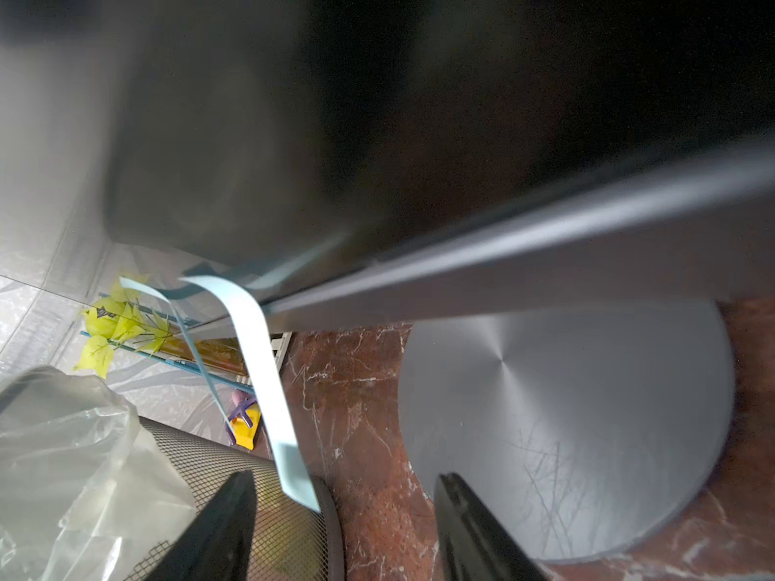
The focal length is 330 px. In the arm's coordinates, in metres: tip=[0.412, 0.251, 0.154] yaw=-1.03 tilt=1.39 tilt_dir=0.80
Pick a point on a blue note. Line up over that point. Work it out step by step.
Blue note: at (263, 387)
Going straight down, the gripper lands at: (587, 549)
Gap right in the picture: about 0.001 m
Gap up in the picture: about 0.018 m
Picture right, in the arm's axes = (cos(yaw), sin(yaw)) = (cos(-1.03), sin(-1.03)) = (0.515, -0.857)
Picture up, in the arm's axes = (-sin(yaw), cos(yaw)) = (0.857, 0.515)
Move = gap right * picture right + gap up * picture up = 0.001 * (0.515, -0.857) + 0.018 * (0.857, 0.515) = (0.016, 0.008) m
Target = tip + move = (0.412, 0.251) + (0.016, 0.008) = (0.428, 0.259) m
Distance to move = sqrt(0.016^2 + 0.008^2) = 0.018 m
Lined up before the move (within 0.02 m)? 0.018 < 0.02, so yes
